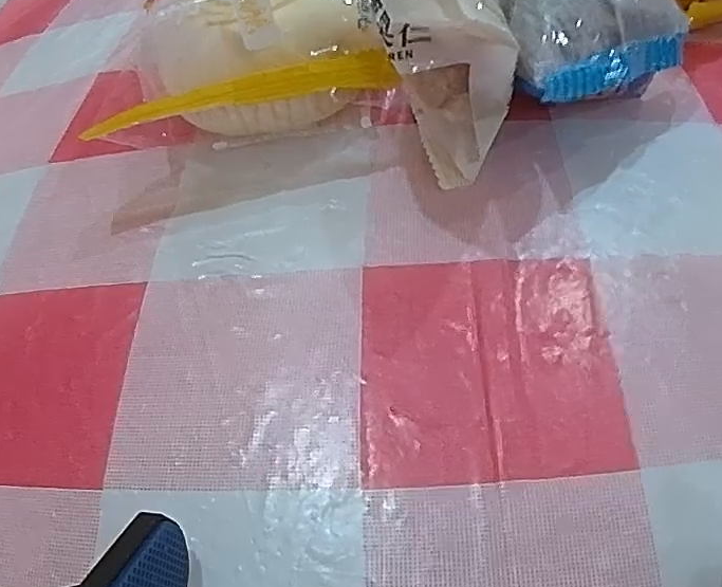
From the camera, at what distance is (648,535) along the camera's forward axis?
0.354ft

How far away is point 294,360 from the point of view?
0.143 m

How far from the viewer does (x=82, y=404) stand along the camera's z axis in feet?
0.464

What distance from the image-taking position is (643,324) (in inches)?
5.44

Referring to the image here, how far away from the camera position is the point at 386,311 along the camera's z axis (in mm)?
148

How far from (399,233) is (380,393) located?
1.83 inches

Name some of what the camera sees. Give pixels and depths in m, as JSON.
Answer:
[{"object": "red-and-white checked plastic tablecloth", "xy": [474, 366], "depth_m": 0.136}, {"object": "yellow strip", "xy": [289, 78], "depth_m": 0.166}, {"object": "white paper-look pastry packet", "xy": [442, 47], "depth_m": 0.145}]

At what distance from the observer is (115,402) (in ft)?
0.463

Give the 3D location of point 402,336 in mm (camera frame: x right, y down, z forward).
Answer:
(9, 10, 143)

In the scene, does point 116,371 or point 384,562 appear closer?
point 384,562

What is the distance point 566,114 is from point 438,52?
0.062m

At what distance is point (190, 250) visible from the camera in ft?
0.551

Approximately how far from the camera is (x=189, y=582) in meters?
0.113

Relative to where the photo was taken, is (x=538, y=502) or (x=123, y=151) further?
(x=123, y=151)

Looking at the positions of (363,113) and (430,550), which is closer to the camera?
(430,550)

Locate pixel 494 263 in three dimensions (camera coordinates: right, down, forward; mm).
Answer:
(32, -7, 154)

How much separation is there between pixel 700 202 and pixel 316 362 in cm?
11.2
